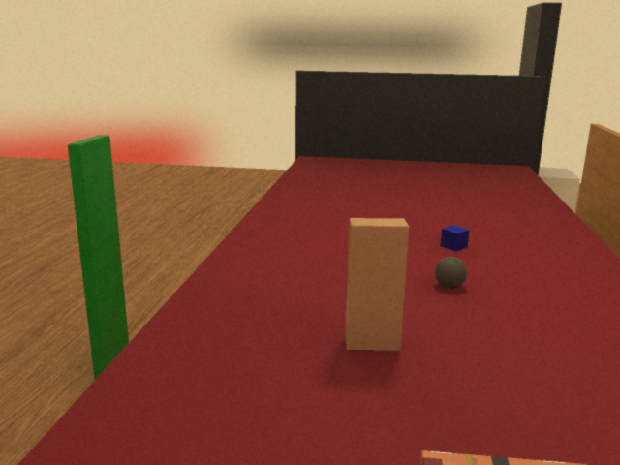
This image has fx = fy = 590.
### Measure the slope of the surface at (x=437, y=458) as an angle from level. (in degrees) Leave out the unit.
0

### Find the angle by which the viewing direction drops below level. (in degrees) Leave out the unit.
18

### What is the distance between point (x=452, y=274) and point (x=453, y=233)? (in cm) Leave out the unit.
17

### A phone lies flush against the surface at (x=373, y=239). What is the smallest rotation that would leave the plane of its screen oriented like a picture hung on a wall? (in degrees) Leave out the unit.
0

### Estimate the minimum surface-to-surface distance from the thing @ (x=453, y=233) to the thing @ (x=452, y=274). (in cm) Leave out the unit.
13

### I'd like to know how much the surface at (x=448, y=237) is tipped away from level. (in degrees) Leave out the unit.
90

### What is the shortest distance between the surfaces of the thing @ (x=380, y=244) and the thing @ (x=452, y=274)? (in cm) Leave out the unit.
15

